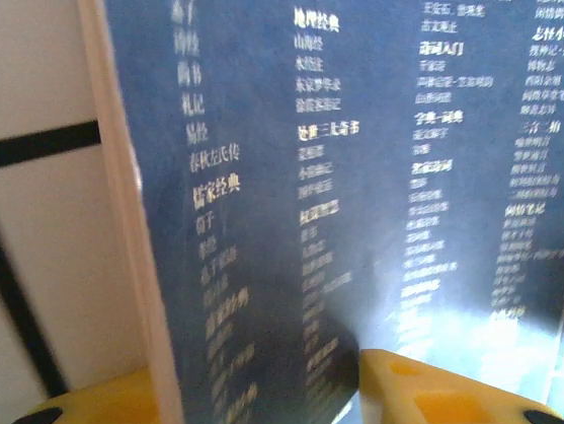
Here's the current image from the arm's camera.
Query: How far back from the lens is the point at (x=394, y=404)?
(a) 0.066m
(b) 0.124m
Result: a
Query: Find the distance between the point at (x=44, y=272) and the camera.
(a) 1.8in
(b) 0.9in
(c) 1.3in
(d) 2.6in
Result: d
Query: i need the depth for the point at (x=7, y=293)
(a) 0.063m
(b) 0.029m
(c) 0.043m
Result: a
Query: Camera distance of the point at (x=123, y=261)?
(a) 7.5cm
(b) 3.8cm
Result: a
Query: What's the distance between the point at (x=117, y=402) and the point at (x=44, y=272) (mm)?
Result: 26mm
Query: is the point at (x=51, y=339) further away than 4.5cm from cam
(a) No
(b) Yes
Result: b
